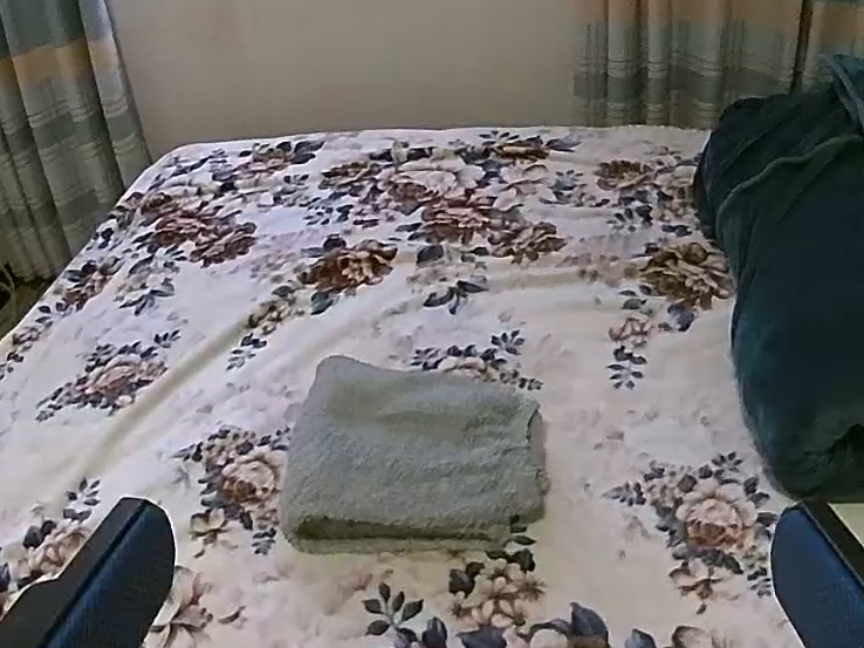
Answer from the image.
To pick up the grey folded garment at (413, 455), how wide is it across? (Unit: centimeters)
32 centimeters.
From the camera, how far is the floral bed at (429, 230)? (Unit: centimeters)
131 centimeters.
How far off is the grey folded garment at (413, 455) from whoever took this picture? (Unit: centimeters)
87 centimeters.
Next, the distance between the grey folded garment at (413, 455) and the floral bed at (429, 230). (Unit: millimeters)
543 millimeters.
